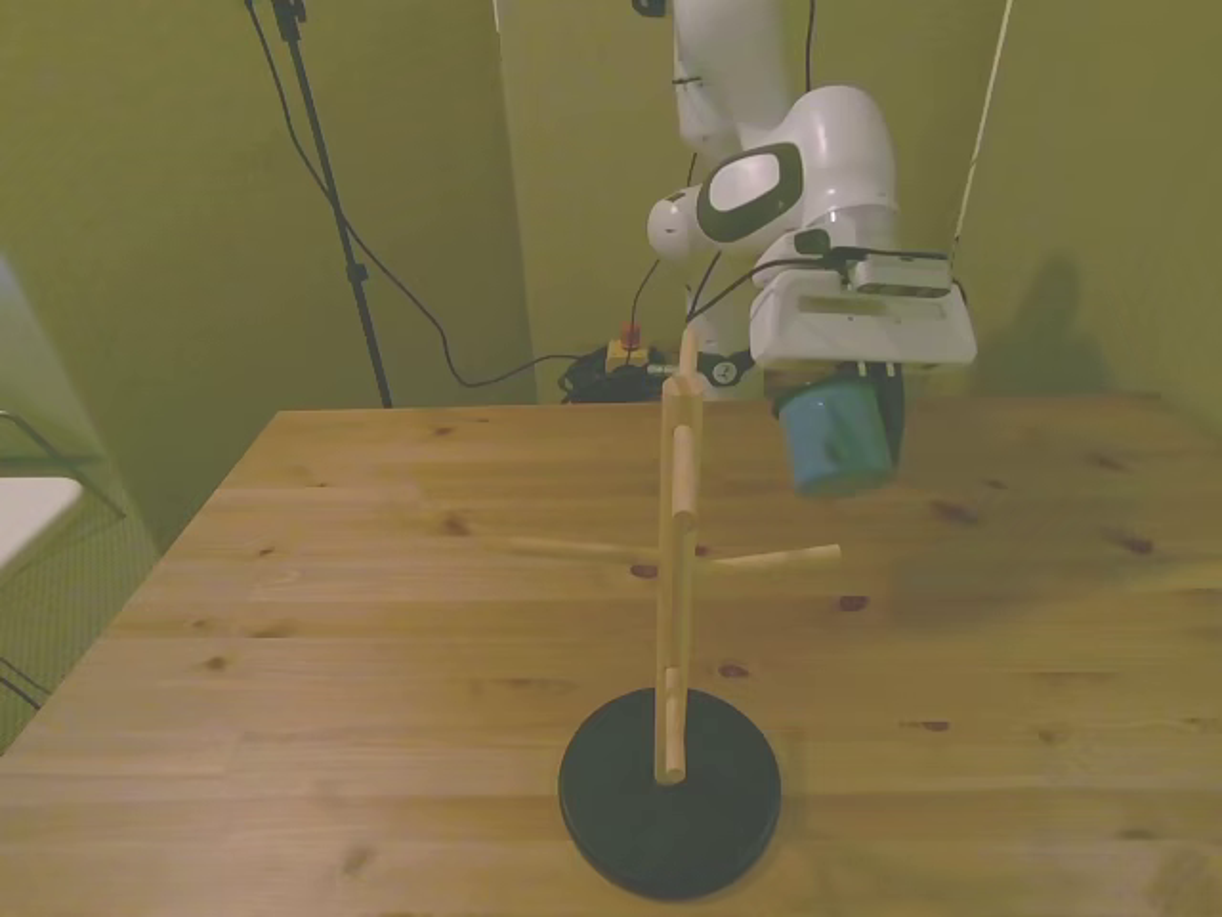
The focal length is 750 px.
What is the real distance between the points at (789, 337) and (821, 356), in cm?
5.4
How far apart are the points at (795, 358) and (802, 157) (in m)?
0.18
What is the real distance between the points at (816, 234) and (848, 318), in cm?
7.4
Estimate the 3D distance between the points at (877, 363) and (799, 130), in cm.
22.4
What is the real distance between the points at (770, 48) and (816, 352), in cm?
34.8
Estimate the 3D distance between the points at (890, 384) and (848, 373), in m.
0.04
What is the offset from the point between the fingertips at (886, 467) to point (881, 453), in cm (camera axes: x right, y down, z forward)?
-0.8, -1.1, -0.9
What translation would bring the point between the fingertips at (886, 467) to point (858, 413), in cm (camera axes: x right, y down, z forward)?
-2.0, -4.5, 1.0
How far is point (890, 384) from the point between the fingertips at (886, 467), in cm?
6.9
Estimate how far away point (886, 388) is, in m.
0.63
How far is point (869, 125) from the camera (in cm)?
64.6
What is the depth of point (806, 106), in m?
0.67
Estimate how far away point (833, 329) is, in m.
0.62
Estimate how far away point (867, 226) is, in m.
0.62
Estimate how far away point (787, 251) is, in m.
0.61
